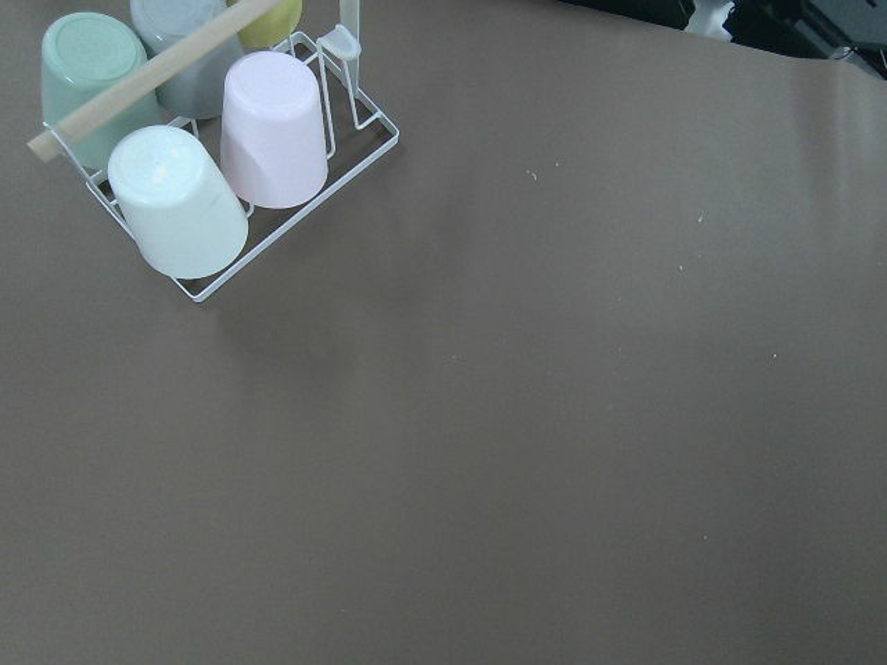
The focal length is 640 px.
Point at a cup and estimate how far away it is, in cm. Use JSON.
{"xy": [183, 214], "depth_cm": 38.9}
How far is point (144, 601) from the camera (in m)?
0.473
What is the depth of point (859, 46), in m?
0.705
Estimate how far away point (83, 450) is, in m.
0.489
